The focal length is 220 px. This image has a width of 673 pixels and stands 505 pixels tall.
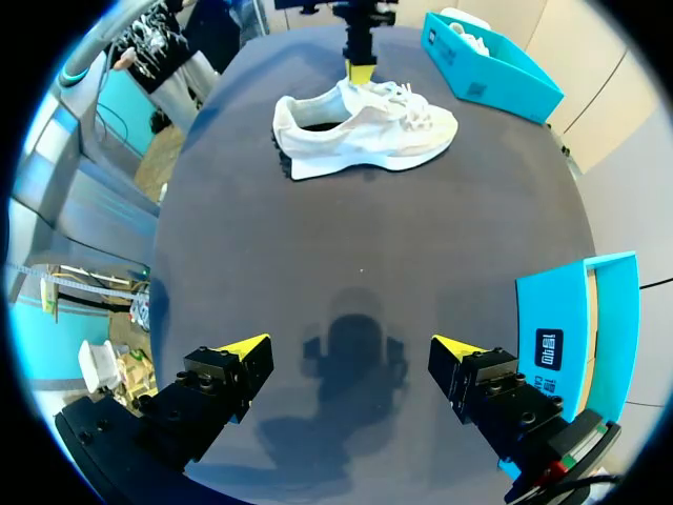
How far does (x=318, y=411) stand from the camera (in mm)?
247

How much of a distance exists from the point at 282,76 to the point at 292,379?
0.642 metres

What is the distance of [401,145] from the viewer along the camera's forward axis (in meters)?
0.274

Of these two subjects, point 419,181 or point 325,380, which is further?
point 419,181

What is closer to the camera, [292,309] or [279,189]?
[292,309]

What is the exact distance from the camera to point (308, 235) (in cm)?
30.1

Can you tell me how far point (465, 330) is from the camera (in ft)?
0.875

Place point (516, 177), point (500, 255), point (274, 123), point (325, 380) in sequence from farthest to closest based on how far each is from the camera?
1. point (516, 177)
2. point (500, 255)
3. point (325, 380)
4. point (274, 123)

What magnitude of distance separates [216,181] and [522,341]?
1.907 ft

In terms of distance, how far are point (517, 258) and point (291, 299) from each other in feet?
1.158

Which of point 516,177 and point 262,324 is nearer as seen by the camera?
point 262,324

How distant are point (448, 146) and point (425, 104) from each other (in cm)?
10.3

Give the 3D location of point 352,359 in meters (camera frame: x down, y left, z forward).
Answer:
(0.129, -0.001, 0.264)

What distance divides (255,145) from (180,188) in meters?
0.179

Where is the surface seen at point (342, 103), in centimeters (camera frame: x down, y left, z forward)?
(-22.1, 1.3, 26.1)

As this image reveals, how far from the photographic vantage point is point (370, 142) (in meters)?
0.257

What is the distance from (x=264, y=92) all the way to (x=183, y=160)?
0.243m

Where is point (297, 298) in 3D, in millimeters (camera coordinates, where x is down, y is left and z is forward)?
(52, 72, 282)

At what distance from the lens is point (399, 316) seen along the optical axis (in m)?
0.274

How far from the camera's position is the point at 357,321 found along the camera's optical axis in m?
0.274

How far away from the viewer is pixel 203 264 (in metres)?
0.295

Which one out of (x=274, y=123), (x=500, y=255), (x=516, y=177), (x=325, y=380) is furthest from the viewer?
(x=516, y=177)

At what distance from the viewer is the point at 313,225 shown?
30.3 centimetres
